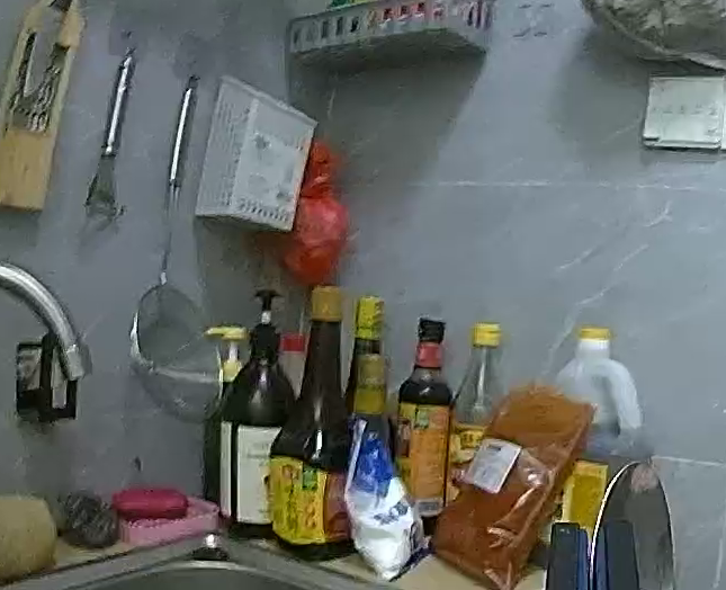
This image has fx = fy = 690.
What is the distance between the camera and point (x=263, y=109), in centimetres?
Roughly 78 centimetres.
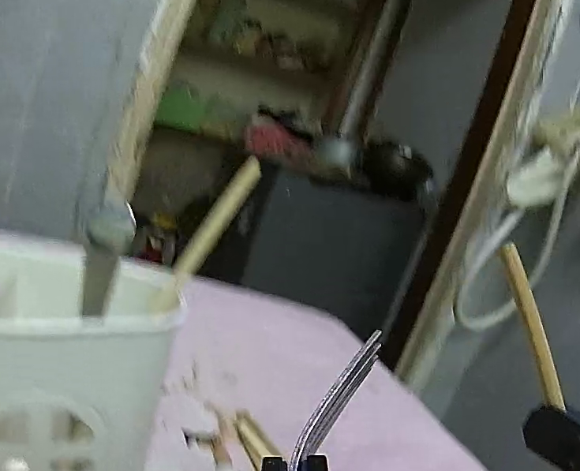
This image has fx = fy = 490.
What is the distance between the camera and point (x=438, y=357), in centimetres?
Roughly 104 centimetres.
